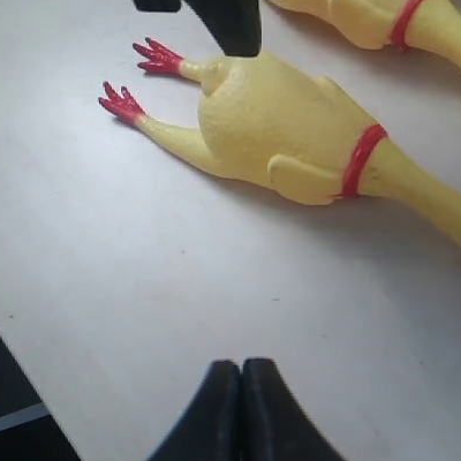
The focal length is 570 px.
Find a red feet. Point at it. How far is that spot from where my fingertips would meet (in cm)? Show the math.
Where the fingertips would meet: pixel (238, 400), depth ~ 12.0 cm
Red feet: pixel (165, 60), depth ~ 46.8 cm
Forward = object depth - fingertip depth = 46.8 - 12.0 = 34.8 cm
Right of the fingertips ~ -6.2 cm
Down from the fingertips ~ -18.7 cm
Total distance = sqrt(forward**2 + right**2 + down**2) = sqrt(34.8**2 + (-6.2)**2 + (-18.7)**2) = 40.0 cm
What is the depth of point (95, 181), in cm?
44.5
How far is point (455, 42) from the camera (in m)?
0.378
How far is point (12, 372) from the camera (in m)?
0.562
